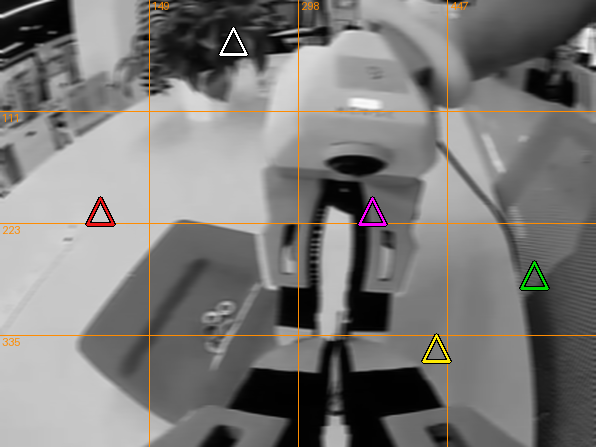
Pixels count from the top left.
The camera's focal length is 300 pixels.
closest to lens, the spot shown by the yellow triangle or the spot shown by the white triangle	The spot shown by the yellow triangle
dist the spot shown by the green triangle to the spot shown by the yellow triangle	20.6 centimeters
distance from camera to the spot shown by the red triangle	41.0 centimeters
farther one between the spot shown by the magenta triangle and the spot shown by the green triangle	The spot shown by the green triangle
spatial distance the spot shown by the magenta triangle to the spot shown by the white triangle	55.6 centimeters
